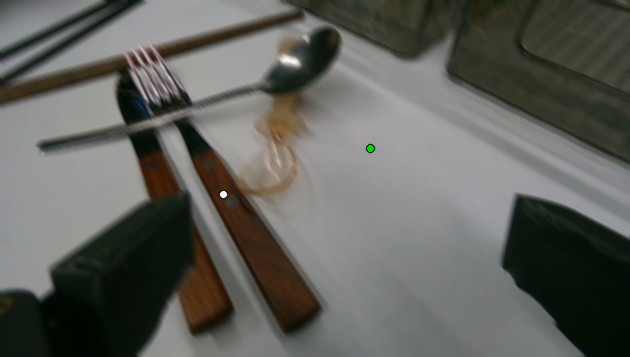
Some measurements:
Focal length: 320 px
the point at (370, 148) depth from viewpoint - 169 mm
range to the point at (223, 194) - 149 mm
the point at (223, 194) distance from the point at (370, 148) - 78 mm
